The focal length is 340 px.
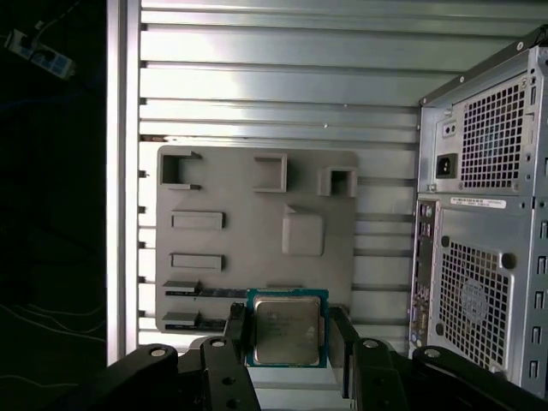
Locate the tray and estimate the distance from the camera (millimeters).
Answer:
(239, 205), 370 millimeters

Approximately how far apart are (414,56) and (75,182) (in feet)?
3.973

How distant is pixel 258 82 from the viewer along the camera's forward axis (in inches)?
14.52

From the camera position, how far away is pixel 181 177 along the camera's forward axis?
14.56 inches

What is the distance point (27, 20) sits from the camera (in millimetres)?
1169

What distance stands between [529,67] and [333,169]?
0.540ft

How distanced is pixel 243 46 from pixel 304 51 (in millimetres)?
66

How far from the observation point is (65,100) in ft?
3.893

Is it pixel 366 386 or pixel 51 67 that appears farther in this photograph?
pixel 51 67

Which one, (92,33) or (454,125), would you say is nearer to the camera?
(454,125)

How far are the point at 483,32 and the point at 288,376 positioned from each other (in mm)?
436

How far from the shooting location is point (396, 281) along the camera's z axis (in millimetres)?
381

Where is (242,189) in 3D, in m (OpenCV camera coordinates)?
(-0.032, -0.024, 0.369)

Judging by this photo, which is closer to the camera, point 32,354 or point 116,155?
point 116,155

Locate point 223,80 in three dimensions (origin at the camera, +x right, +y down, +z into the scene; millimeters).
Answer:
(-54, -144, 369)

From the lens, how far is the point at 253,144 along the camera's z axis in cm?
37.5

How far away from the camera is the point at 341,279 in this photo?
0.376 metres

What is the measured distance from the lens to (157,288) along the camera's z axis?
379mm

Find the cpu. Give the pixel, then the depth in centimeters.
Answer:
[287, 331], 15.3 centimeters
